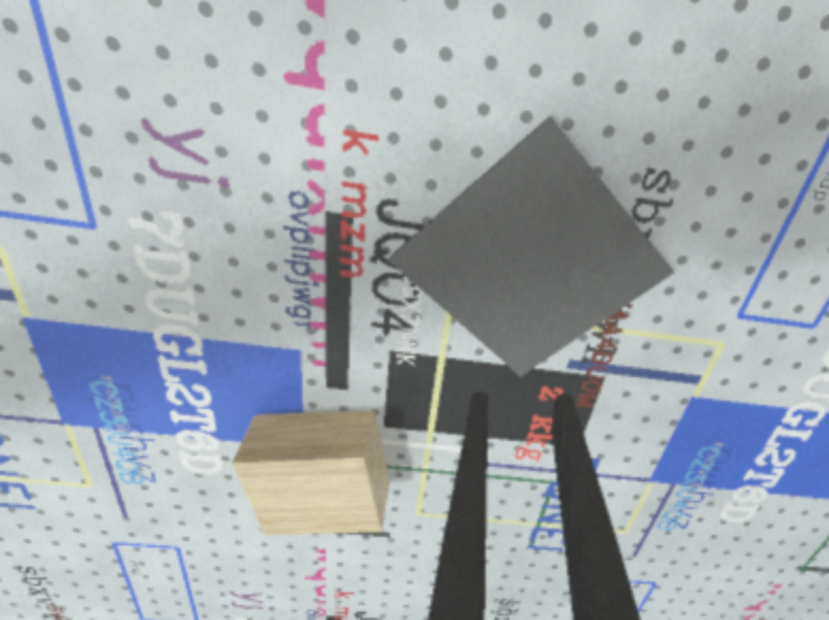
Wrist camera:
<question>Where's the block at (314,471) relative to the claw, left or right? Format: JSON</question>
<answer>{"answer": "left"}</answer>
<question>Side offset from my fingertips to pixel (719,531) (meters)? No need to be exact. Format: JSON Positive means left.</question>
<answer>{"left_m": -0.13}</answer>
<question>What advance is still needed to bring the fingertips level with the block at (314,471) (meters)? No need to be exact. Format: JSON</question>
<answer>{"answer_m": 0.06}</answer>
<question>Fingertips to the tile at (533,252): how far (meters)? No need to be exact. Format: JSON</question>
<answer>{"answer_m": 0.09}</answer>
